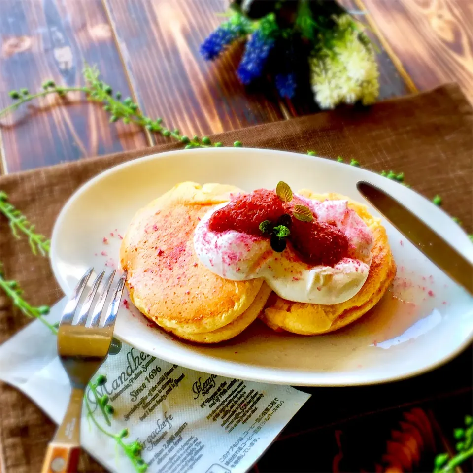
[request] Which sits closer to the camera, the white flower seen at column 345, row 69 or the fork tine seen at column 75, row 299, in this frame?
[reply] the fork tine
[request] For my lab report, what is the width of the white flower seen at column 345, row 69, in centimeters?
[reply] about 5.5 cm
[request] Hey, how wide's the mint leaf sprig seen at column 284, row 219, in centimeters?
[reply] about 2.7 cm
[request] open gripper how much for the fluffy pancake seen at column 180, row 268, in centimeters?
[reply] about 9.3 cm
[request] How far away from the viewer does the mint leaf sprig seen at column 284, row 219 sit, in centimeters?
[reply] about 40.3 cm
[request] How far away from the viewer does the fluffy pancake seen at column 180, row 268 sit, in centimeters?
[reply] about 41.7 cm
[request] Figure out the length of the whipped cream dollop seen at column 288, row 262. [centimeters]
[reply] about 10.1 cm
